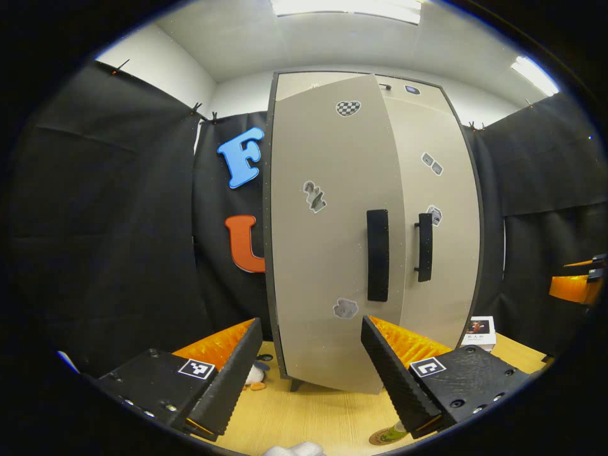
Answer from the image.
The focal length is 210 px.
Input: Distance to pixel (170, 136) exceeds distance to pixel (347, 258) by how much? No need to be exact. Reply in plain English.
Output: My estimate is 36 cm.
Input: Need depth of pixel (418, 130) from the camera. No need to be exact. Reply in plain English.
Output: Roughly 30 cm from the viewpoint.
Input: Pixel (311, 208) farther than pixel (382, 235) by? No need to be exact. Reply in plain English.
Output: Close to 7 cm.
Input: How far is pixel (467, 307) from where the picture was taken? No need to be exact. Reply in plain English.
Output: The depth is 34 cm.
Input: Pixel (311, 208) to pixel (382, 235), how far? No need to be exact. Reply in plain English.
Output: Looks like 14 cm.
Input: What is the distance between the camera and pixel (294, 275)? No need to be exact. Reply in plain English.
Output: 38 cm or so.
